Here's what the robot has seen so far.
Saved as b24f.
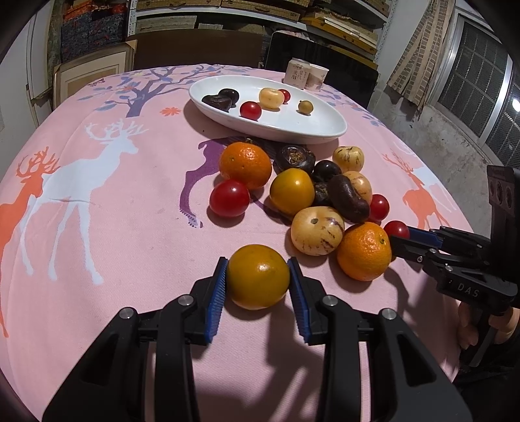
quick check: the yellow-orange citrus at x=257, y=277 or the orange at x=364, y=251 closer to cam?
yellow-orange citrus

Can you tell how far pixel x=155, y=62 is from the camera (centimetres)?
85.9

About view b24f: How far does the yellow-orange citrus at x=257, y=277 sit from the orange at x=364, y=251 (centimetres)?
8.2

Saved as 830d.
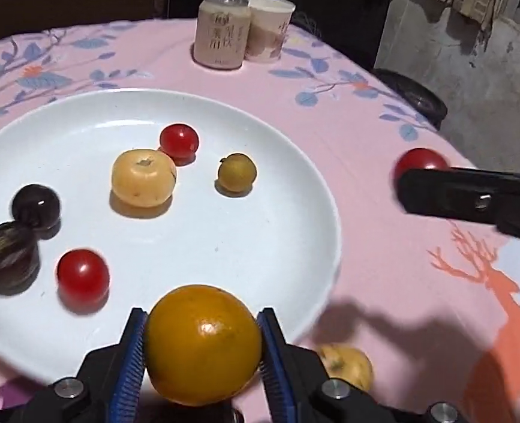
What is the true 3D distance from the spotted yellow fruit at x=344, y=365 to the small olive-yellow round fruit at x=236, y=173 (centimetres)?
14.9

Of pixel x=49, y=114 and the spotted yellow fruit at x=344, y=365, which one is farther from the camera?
pixel x=49, y=114

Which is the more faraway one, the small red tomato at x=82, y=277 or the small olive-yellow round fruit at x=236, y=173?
small olive-yellow round fruit

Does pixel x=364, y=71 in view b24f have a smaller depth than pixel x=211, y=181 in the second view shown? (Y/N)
N.

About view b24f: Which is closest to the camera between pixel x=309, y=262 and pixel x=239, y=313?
pixel x=239, y=313

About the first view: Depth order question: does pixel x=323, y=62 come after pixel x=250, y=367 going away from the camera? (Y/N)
Y.

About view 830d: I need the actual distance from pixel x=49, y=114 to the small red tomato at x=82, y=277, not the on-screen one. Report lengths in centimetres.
16.3

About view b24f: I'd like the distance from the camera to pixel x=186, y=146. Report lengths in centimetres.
20.8

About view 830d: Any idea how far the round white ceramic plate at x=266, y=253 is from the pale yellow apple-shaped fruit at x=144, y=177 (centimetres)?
9.3

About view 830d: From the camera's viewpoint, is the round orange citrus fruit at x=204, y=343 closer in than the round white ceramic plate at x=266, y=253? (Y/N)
Y.

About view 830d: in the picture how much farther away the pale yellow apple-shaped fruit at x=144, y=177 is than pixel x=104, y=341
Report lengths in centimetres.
5.1

